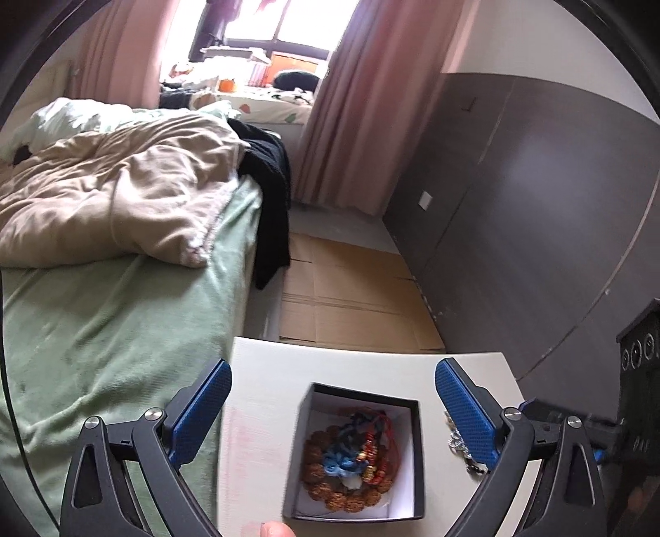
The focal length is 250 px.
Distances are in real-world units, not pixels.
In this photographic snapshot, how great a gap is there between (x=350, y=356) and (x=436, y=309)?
0.894 metres

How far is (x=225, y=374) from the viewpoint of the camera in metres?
0.098

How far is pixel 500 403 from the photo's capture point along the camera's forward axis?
11.34 inches

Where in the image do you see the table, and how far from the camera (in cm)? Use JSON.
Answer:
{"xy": [264, 371], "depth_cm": 24.8}

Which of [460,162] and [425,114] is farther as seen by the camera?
[425,114]

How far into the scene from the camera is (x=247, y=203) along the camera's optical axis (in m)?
0.521

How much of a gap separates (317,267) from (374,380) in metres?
0.891

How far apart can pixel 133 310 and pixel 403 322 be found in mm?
963

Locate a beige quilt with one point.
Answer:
[111,198]

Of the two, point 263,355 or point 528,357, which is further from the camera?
point 528,357

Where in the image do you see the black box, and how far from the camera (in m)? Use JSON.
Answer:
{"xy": [359, 454], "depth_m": 0.179}

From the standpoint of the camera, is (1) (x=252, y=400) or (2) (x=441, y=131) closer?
(1) (x=252, y=400)

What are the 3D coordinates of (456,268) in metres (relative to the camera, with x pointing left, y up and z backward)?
(-0.524, 0.080, -0.982)

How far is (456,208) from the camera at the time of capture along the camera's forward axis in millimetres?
1000

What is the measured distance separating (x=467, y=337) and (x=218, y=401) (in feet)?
3.155

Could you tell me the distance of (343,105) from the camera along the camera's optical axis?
113.3cm

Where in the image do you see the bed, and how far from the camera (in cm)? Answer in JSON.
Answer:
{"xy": [123, 260], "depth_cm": 27.4}

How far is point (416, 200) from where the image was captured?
4.386 ft

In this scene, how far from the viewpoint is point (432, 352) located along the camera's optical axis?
935mm

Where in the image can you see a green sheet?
[95,330]

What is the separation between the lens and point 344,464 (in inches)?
6.68

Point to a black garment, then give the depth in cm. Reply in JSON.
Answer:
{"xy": [272, 198], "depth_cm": 71.6}

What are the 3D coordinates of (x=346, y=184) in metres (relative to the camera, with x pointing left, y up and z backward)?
(-0.091, 0.630, -1.476)
